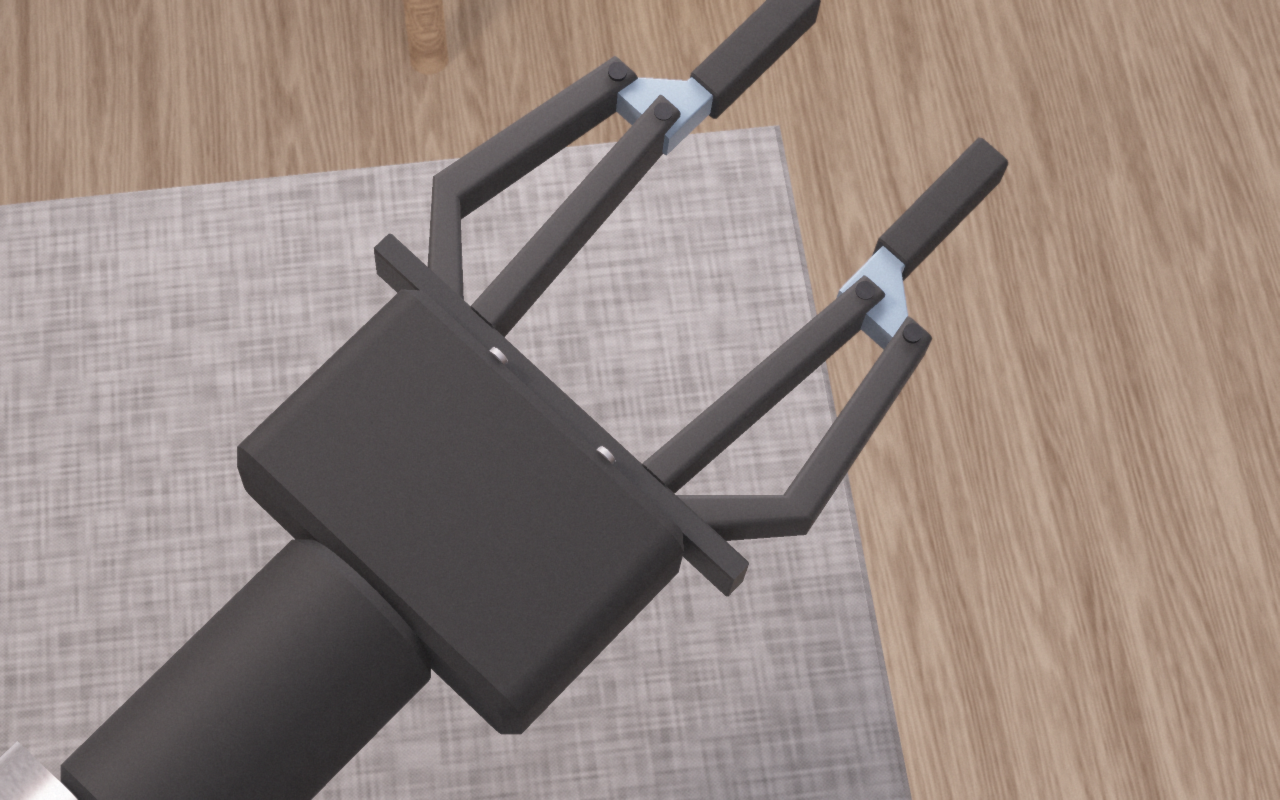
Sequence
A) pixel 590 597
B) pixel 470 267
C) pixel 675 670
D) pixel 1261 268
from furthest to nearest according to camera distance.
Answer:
pixel 1261 268 → pixel 470 267 → pixel 675 670 → pixel 590 597

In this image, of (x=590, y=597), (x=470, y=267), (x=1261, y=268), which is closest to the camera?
(x=590, y=597)

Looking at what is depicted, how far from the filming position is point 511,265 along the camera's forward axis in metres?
0.645

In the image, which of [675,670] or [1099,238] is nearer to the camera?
[675,670]

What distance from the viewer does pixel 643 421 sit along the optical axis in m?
0.782

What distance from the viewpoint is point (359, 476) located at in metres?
0.621

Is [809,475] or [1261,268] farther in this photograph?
[1261,268]

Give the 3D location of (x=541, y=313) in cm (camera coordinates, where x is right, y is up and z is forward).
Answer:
(-2.9, 2.5, 80.2)

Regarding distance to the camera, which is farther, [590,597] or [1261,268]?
[1261,268]

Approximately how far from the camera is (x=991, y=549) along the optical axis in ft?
5.887

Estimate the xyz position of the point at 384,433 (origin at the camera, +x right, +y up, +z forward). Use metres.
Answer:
(-0.058, -0.008, 0.624)

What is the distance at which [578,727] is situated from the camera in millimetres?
729

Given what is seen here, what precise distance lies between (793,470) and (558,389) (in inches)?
5.95

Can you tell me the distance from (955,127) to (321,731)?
1.439 m

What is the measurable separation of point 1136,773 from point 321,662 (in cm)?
118.0

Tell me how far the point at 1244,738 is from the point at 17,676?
3.703ft

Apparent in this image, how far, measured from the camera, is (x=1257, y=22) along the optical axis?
2.038 m

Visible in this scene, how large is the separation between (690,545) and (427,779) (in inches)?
5.19

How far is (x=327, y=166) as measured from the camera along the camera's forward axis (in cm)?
197.0

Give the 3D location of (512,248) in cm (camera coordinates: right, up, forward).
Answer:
(-3.8, 4.5, 81.5)

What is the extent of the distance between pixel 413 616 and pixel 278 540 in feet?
0.515

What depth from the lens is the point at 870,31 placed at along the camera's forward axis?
203.6cm

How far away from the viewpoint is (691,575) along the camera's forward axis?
75.4 cm
